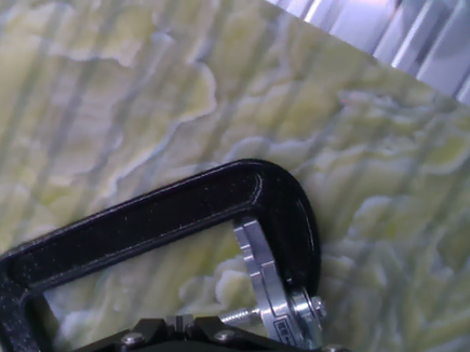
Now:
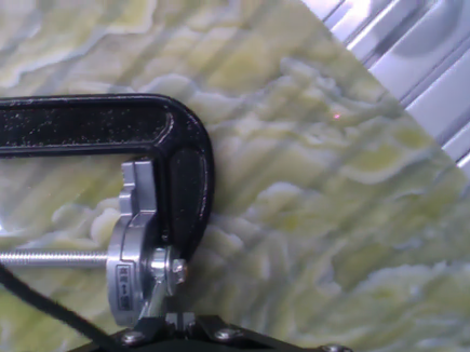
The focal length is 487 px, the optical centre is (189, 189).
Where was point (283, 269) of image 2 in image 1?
[397, 271]
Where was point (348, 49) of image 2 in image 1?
[393, 66]
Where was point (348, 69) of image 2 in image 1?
[399, 84]
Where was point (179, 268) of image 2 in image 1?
[319, 304]
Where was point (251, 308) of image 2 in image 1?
[380, 314]
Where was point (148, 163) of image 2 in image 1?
[255, 222]
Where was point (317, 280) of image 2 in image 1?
[429, 270]
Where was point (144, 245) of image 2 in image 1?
[286, 295]
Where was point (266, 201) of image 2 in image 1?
[363, 218]
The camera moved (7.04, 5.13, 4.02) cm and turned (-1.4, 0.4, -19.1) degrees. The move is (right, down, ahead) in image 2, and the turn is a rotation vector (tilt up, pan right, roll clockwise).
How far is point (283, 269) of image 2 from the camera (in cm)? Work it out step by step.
Match in image 1: (397, 271)
Lens distortion: small
With the camera's turn undone = (397, 271) rotated by (1.4, -0.4, 19.1) degrees = (356, 321)
Disparity in x = 356 - 283 = 73 px
Pixels from centre = 356 - 189 = 167 px
Depth = (focal length * move right - pixels from centre * move ahead) / disparity = (487 * 7.04 - 167 * 4.02) / 73 = (3428.48 - 671.34) / 73 = 2757.14 / 73 = 37.8 cm
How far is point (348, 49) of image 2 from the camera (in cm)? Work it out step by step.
Match in image 1: (393, 66)
Lens distortion: small
With the camera's turn undone = (393, 66) rotated by (1.4, -0.4, 19.1) degrees = (421, 127)
Disparity in y = 127 - 49 = 78 px
Pixels from centre = 127 - 189 = -62 px
Depth = (focal length * move down - pixels from centre * move ahead) / disparity = (487 * 5.13 - (-62) * 4.02) / 78 = (2498.31 - (-249.24)) / 78 = 2747.55 / 78 = 35.2 cm
